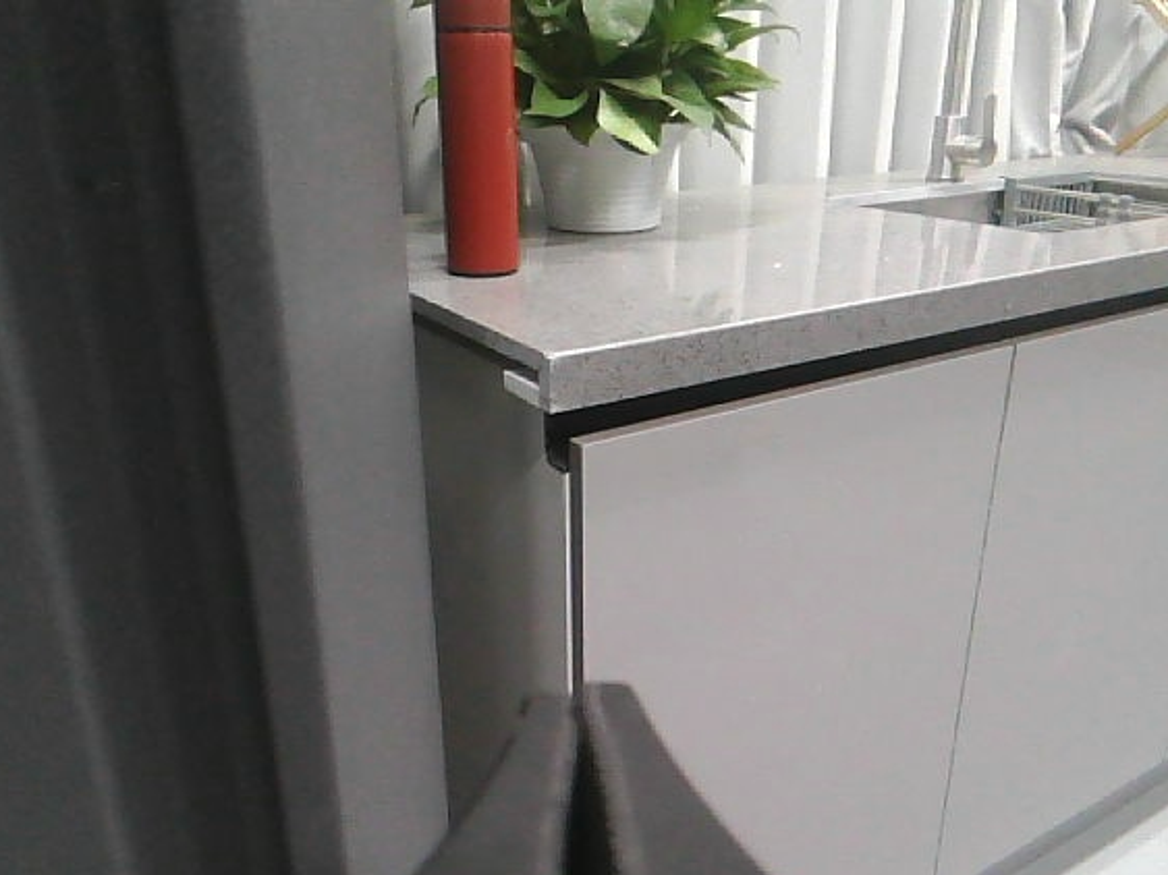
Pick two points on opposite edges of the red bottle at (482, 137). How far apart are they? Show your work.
True span: about 7.1 cm
Opposite edges: (442, 140), (516, 135)
Span in the image = sqrt((516 - 442)^2 + (140 - 135)^2) = 74 px
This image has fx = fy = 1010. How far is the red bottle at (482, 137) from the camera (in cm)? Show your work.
Distance = focal length * true span / span in the image = 1010 * 7.1 / 74 = 96.9 cm
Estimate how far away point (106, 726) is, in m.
0.185
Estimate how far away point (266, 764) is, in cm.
20.2
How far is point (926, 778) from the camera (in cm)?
109.5
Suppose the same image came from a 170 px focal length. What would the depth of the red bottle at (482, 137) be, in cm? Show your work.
Distance = focal length * true span / span in the image = 170 * 7.1 / 74 = 16.3 cm
